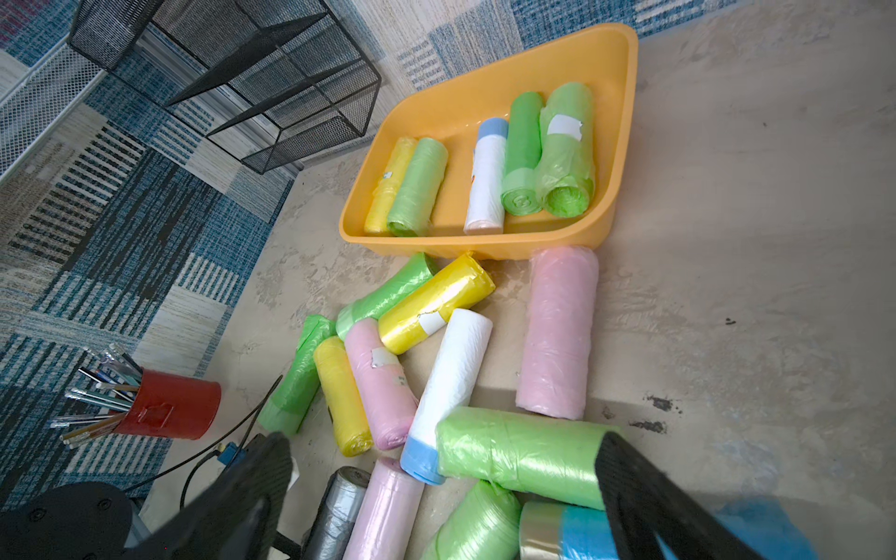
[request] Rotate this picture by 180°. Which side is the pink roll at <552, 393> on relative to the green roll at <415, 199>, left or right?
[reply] left
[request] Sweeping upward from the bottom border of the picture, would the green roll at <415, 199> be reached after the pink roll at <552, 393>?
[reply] yes
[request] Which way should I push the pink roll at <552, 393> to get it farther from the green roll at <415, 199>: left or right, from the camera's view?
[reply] right
